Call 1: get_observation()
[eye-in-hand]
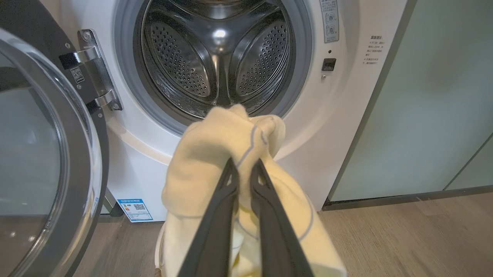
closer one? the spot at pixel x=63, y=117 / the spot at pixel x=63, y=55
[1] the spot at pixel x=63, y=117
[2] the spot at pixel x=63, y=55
[1] the spot at pixel x=63, y=117
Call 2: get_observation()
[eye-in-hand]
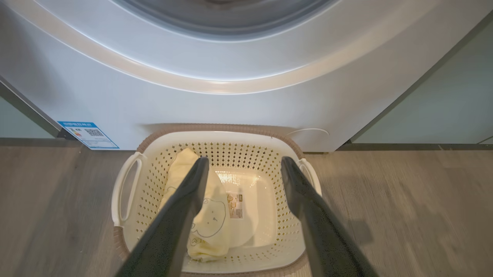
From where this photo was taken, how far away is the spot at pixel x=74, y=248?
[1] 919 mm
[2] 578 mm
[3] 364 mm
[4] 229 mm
[3] 364 mm
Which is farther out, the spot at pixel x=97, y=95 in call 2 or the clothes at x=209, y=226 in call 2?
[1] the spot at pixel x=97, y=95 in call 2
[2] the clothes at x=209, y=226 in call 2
[2] the clothes at x=209, y=226 in call 2
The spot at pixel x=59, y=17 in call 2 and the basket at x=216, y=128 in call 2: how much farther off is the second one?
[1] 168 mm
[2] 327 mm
[1] 168 mm
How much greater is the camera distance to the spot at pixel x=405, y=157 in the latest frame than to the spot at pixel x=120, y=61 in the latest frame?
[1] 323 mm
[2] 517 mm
[1] 323 mm
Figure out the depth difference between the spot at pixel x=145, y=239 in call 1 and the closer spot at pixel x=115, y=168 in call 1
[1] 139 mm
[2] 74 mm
[1] 139 mm
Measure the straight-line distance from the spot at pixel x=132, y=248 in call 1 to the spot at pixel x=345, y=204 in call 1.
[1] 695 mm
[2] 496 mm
[1] 695 mm
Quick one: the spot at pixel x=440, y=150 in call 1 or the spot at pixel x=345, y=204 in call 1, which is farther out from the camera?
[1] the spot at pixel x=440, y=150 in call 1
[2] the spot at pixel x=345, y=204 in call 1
[2] the spot at pixel x=345, y=204 in call 1
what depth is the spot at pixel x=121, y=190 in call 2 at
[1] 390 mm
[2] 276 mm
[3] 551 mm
[2] 276 mm
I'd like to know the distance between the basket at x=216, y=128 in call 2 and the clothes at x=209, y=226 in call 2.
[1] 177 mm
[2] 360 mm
[1] 177 mm
